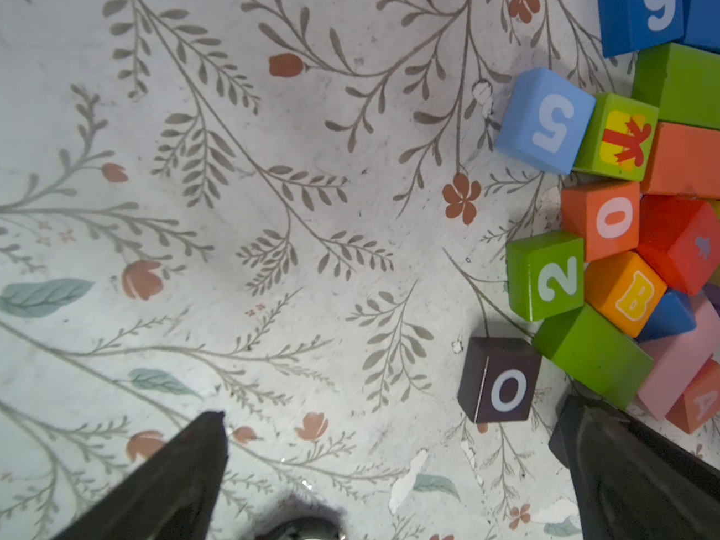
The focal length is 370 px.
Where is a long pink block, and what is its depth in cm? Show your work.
Position in the image: (682, 353)
Edges: (636, 400), (711, 304)
Size in the image = √((711 - 636)² + (400 - 304)²) = 122 px
Real size ≈ 6.0 cm
Distance = focal length × real size / size in the image = 370 × 6.0 / 122 = 18.2 cm
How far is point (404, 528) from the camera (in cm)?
17.2
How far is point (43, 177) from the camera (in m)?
0.105
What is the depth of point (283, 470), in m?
0.147
